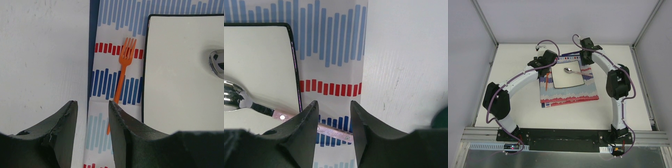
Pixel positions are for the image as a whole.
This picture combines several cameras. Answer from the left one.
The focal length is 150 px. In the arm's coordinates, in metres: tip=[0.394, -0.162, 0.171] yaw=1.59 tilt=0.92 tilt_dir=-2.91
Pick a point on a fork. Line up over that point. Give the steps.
Fork: at (123, 66)
Going straight down, the gripper lands at: (113, 96)
Offset right in the picture ≈ 0.019 m
Offset up in the picture ≈ 0.054 m
Picture right, in the arm's axes = (cos(yaw), sin(yaw)) = (cos(1.59), sin(1.59)) = (-0.019, 1.000)
Picture up, in the arm's axes = (-sin(yaw), cos(yaw)) = (-1.000, -0.019)
Move = offset right · picture right + offset up · picture up = 0.019 · (-0.019, 1.000) + 0.054 · (-1.000, -0.019) = (-0.054, 0.018) m
New position = tip + move = (0.394, -0.162) + (-0.054, 0.018) = (0.340, -0.144) m
Distance to move = √((-0.054)² + 0.018²) = 0.057 m
Lined up to begin with (within 0.02 m)? 0.057 ≥ 0.02, so no
